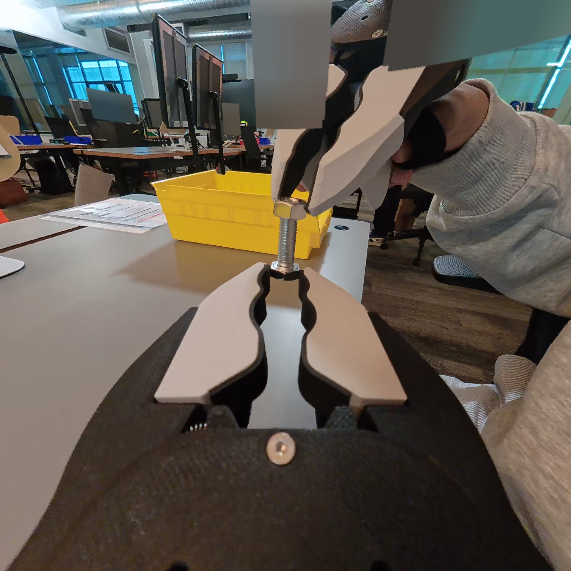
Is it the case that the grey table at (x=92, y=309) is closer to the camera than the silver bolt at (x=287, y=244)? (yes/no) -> No
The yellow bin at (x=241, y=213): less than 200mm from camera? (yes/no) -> No
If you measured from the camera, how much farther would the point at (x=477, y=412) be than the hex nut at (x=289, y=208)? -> ~148mm
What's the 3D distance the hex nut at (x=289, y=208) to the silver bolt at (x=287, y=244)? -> ~20mm
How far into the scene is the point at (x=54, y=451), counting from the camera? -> ~158mm
